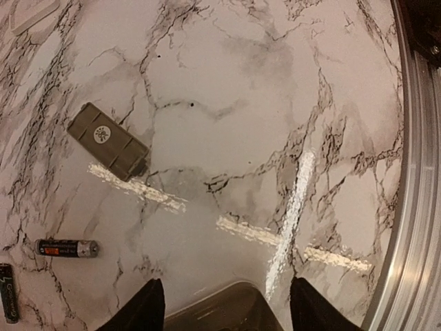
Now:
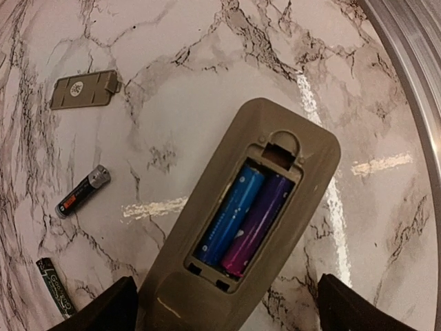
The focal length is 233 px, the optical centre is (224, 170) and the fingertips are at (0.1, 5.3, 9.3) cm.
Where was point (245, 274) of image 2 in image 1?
out of view
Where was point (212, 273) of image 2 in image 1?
out of view
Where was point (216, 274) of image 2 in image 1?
out of view
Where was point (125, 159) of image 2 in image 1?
[117, 247]
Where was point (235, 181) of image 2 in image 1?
out of view
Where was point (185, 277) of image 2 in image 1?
out of view
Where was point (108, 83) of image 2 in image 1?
[134, 167]
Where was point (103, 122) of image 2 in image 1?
[112, 196]
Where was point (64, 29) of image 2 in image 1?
[125, 37]
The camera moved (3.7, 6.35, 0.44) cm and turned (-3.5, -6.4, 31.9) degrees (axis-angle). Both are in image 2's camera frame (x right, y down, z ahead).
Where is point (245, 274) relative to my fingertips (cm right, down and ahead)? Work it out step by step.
Match in image 1: out of view, so can't triangulate
Depth ≈ 8.5 cm
Right of the camera ≈ 0.8 cm
Down from the camera ≈ 4.1 cm
From the fingertips = (right, down, depth) − fingertips = (0.8, 4.1, 8.5) − (0.1, 5.3, 9.3) = (0.7, -1.2, -0.8) cm
Between the fingers? maybe
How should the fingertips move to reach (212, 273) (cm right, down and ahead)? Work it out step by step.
Match in image 1: out of view, so can't triangulate
Depth ≈ 8.6 cm
Right of the camera ≈ -0.5 cm
Down from the camera ≈ 4.0 cm
From the fingertips = (right, down, depth) − fingertips = (-0.5, 4.0, 8.6) − (0.1, 5.3, 9.3) = (-0.6, -1.3, -0.7) cm
Between the fingers? maybe
